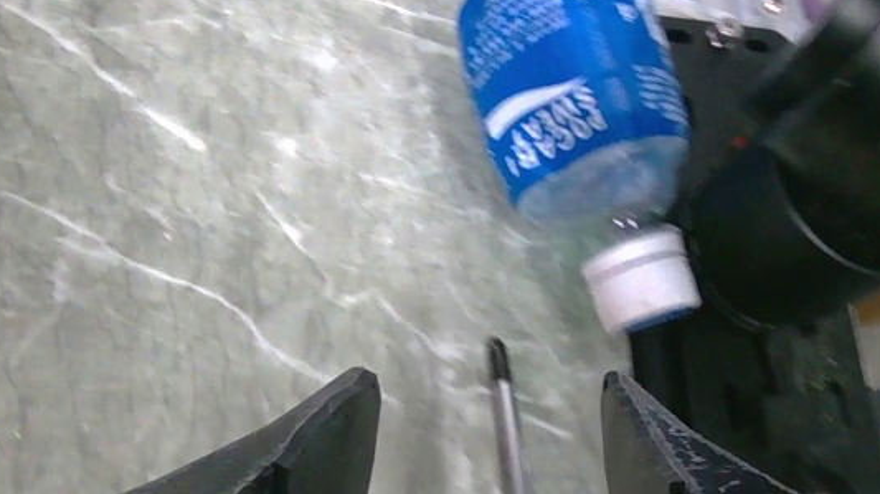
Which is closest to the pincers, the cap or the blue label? The cap
